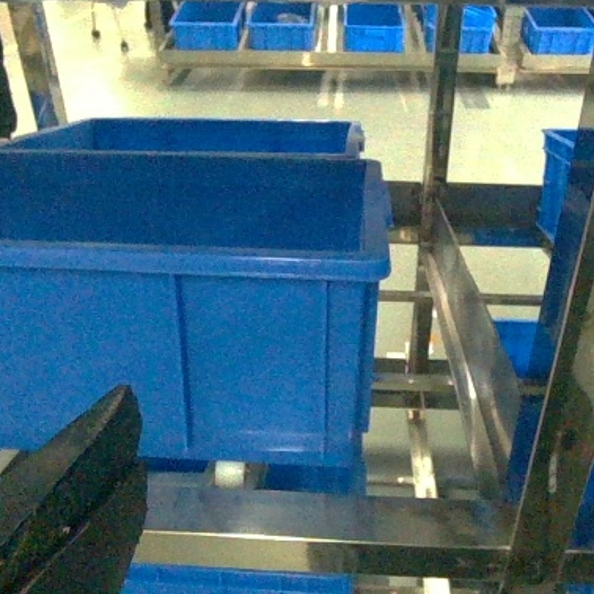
Operator: What forward advance puts the fingertips level with the blue box near (11, 285)? Use inches.
Robot: Something like 11.0 inches.
Operator: Left or right of the gripper: the blue box near (11, 285)?
Robot: The blue box near (11, 285)? left.
